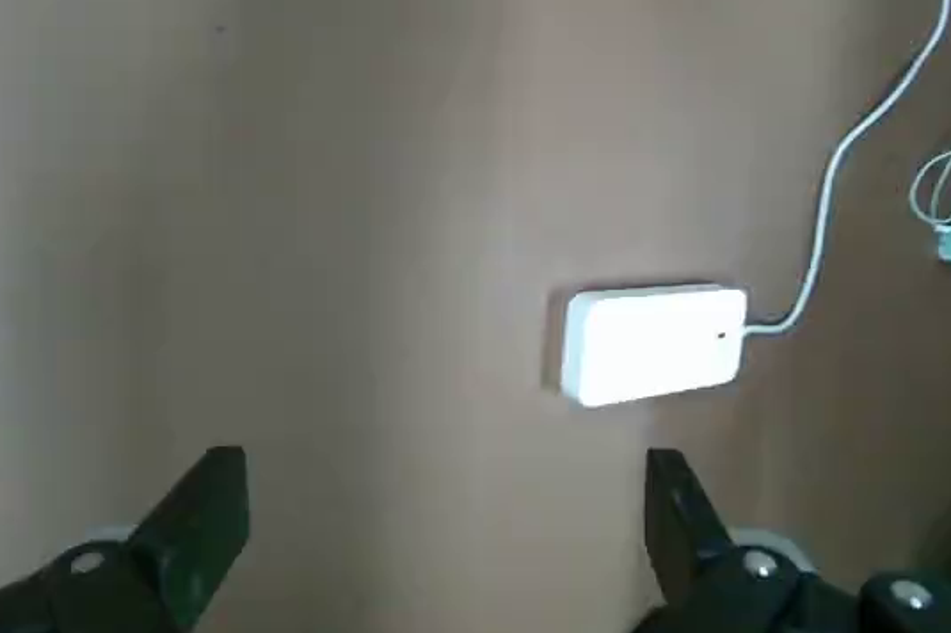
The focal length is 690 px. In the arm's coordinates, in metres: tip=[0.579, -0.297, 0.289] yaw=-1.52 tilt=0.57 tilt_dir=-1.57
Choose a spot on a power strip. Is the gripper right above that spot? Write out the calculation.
Power strip: at (653, 342)
Going straight down, the gripper lands at: (209, 258)
Offset right in the picture: about 0.332 m
Offset up in the picture: about -0.099 m
Picture right, in the arm's axes = (cos(yaw), sin(yaw)) = (cos(-1.52), sin(-1.52)) = (0.051, -0.999)
Picture up, in the arm's axes = (-sin(yaw), cos(yaw)) = (0.999, 0.051)
Move = offset right * picture right + offset up * picture up = 0.332 * (0.051, -0.999) + (-0.099) * (0.999, 0.051) = (-0.082, -0.337) m
New position = tip + move = (0.579, -0.297) + (-0.082, -0.337) = (0.497, -0.634) m
Distance to move = sqrt((-0.082)^2 + (-0.337)^2) = 0.347 m
Lined up (within 0.02 m)? 0.347 >= 0.02, so no
